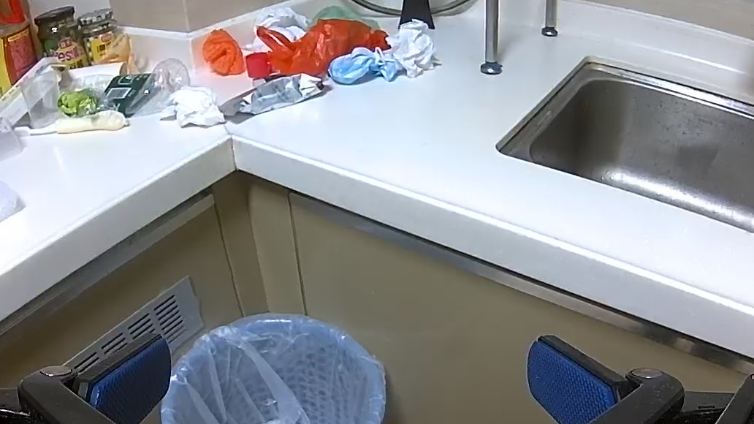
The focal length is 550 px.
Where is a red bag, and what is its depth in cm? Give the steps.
Location: (328, 40)
Edges: (269, 54), (387, 39)
Size in pixels = √((387 - 269)² + (54 - 39)²) = 119 px
Real size ≈ 14.7 cm
Distance from the camera = focal length · real size / size in pixels = 550 · 14.7 / 119 = 67.9 cm
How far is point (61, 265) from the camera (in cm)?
42.4
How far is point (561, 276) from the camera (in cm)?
37.9
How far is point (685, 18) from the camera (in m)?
0.693
